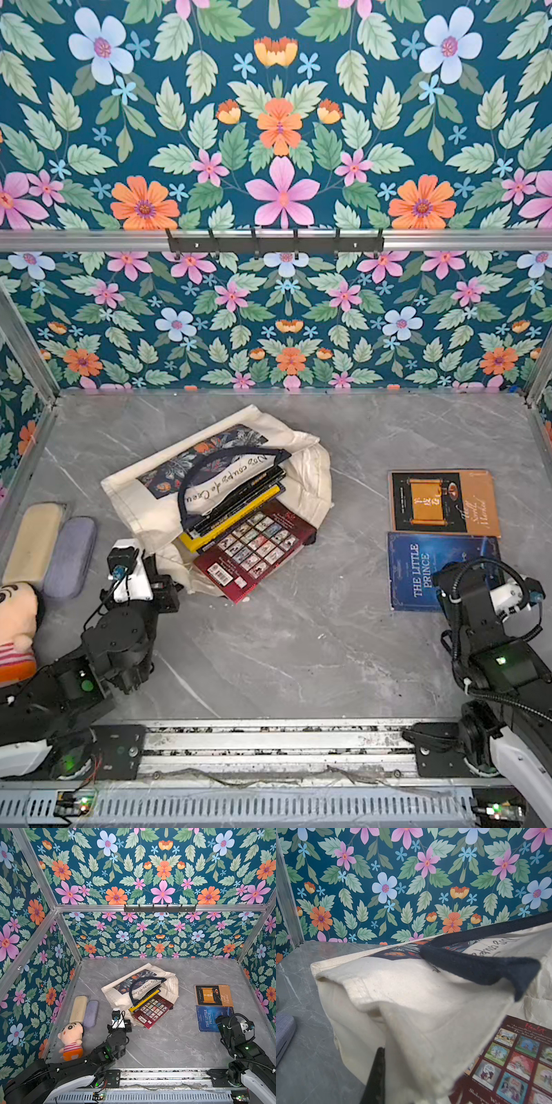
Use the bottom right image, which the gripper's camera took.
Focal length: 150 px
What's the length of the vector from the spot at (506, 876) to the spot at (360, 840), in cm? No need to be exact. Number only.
46
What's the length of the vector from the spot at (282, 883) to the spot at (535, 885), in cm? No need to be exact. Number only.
82
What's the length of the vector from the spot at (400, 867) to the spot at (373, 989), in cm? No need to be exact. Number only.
50
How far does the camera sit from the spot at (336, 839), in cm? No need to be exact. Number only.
43
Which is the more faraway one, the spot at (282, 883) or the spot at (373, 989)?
spot at (282, 883)
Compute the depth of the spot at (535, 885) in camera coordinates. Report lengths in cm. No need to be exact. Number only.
56
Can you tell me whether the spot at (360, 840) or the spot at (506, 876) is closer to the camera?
spot at (360, 840)
